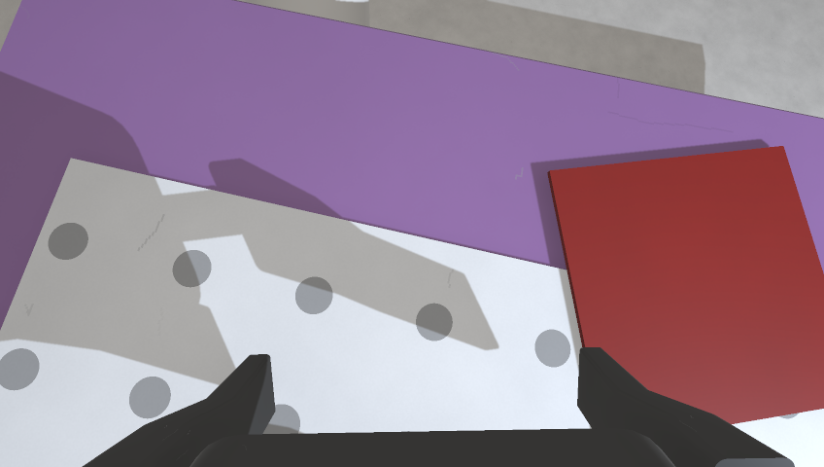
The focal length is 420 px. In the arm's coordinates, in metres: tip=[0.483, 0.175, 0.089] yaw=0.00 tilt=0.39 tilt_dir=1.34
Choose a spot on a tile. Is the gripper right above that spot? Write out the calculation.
Tile: pixel (699, 278)
Going straight down, the gripper lands at: (419, 374)
Gap right in the image ≈ 0.111 m
Gap up in the image ≈ 0.033 m
Image right, in the arm's axes = (cos(yaw), sin(yaw)) = (cos(0.00), sin(0.00)) = (1.000, 0.000)
Image up, in the arm's axes = (-sin(yaw), cos(yaw)) = (0.000, 1.000)
Move = gap right · image right + gap up · image up = 0.111 · (1.000, 0.000) + 0.033 · (0.000, 1.000) = (0.111, 0.033) m
Goal = tip + move = (0.483, 0.175) + (0.111, 0.033) = (0.594, 0.208) m
Length of the move = √(0.111² + 0.033²) = 0.116 m
Lined up (within 0.02 m)? 0.116 ≥ 0.02, so no
